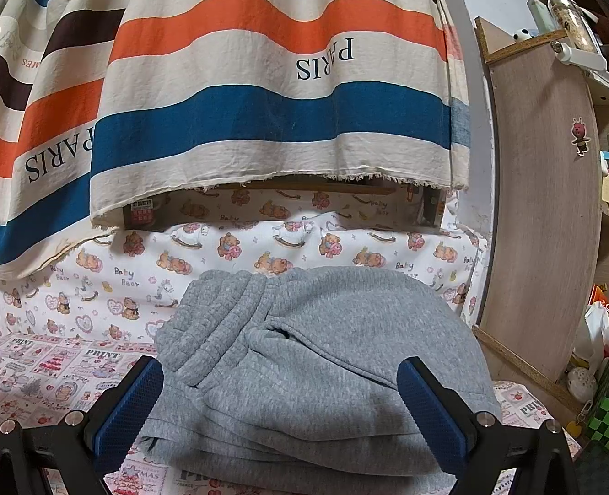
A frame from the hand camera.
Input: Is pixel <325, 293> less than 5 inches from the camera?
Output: No
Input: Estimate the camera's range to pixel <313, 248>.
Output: 362 millimetres
